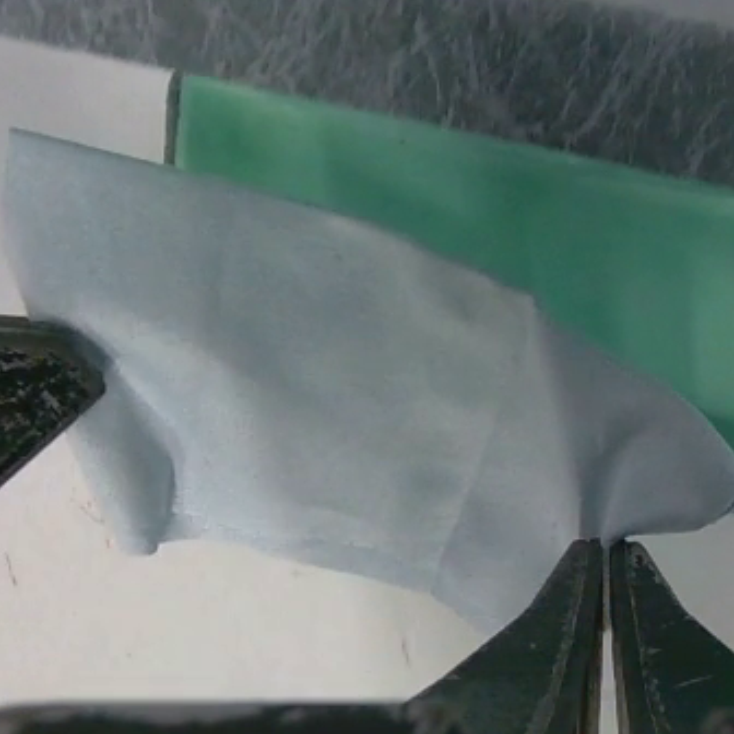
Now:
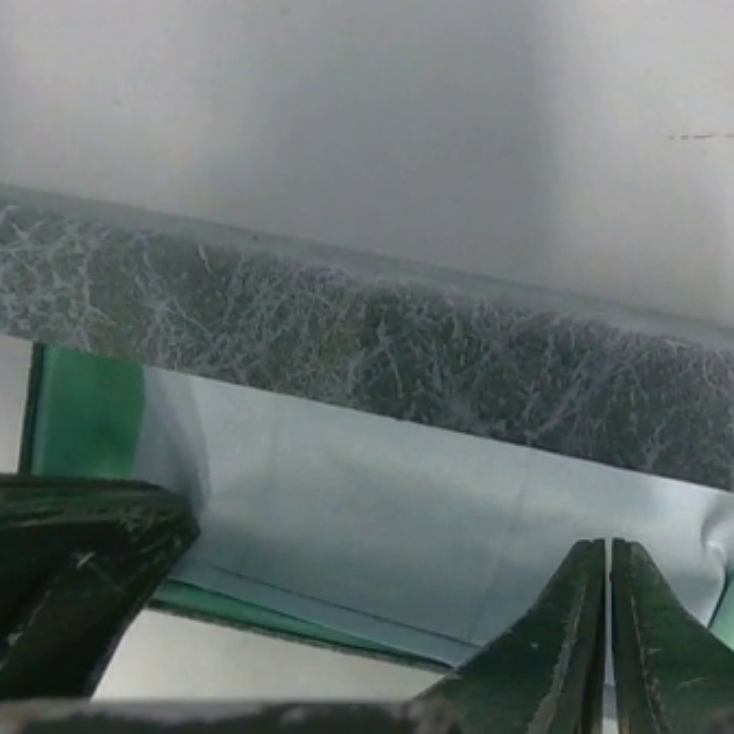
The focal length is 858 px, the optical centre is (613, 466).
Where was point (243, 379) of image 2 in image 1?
[292, 87]
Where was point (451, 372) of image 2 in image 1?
[487, 70]
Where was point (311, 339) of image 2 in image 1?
[352, 40]
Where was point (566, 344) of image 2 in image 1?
[606, 31]
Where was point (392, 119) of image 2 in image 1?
out of view
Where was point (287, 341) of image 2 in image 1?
[330, 43]
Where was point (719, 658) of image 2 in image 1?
on the gripper
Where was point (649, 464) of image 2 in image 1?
[693, 168]
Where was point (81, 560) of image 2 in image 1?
moved
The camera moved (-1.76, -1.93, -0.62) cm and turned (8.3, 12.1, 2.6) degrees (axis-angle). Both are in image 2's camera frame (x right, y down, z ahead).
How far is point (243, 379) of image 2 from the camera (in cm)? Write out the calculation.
In image 1: (292, 87)
Lens distortion: small
Without the rotation = (292, 87) rotated by (-8.3, -12.1, -2.6) degrees = (73, 215)
Parallax in x = 73 - 243 = -170 px
Pixels from centre = 73 - 613 = -540 px
Depth = (focal length * move right - pixels from centre * move ahead) / parallax = (858 * (-1.76) - (-540) * (-0.62)) / (-170) = (-1510.08 - 334.8) / (-170) = -1844.88 / (-170) = 10.9 cm
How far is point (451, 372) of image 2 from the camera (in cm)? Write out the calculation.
In image 1: (487, 70)
Lens distortion: small
Without the rotation = (487, 70) rotated by (-8.3, -12.1, -2.6) degrees = (290, 205)
Parallax in y = 205 - 372 = -167 px
Pixels from centre = 205 - 466 = -261 px
Depth = (focal length * move down - pixels from centre * move ahead) / parallax = (858 * (-1.93) - (-261) * (-0.62)) / (-167) = (-1655.94 - 161.82) / (-167) = -1817.76 / (-167) = 10.9 cm
